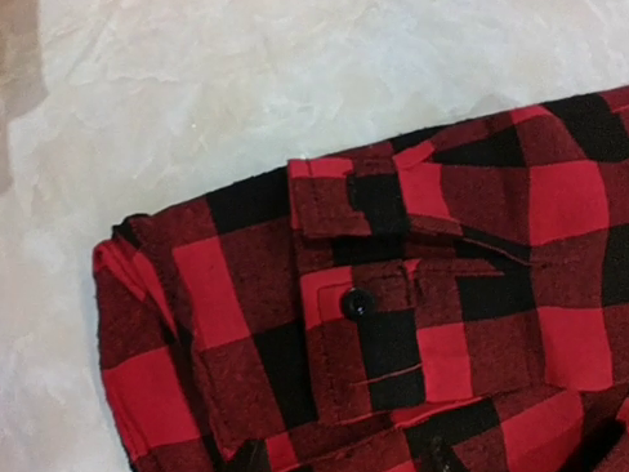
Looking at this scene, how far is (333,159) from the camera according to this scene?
0.167 m

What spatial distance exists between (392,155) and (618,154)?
109mm

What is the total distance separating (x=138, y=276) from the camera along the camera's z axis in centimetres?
14.8

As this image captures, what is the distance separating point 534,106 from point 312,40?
0.350ft

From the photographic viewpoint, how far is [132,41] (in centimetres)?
18.4

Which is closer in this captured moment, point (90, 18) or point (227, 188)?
point (227, 188)

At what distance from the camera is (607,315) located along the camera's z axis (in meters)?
0.161

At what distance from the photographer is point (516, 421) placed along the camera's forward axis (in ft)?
0.529

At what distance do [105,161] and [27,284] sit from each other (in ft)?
0.218

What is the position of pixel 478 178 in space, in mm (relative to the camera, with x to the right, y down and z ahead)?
(66, -23, 167)

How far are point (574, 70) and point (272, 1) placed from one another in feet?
0.516

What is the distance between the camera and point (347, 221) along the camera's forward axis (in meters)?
0.155

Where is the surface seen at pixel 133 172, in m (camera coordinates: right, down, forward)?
(-0.078, -0.027, 0.177)

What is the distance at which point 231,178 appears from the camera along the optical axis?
7.00 inches

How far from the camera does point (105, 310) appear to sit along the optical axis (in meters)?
0.150

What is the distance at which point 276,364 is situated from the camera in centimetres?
15.6

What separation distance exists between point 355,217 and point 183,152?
7.9 centimetres

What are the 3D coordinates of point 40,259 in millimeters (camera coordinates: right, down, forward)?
(-123, 11, 172)

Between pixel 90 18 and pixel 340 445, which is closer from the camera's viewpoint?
pixel 340 445

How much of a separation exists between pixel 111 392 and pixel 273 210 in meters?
0.096
